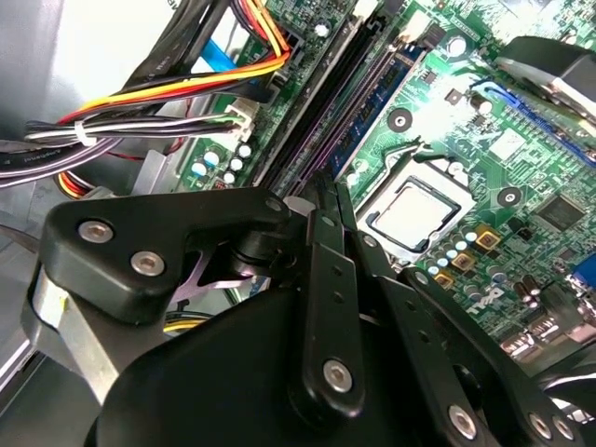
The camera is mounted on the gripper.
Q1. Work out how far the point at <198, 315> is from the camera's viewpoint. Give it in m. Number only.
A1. 0.224

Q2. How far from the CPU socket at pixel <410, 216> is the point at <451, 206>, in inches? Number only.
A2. 0.9

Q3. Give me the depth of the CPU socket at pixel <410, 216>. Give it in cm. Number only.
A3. 20.1

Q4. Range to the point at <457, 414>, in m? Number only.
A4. 0.068

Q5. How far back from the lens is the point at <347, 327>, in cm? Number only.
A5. 7.9

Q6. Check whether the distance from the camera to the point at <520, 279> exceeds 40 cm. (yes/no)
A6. No

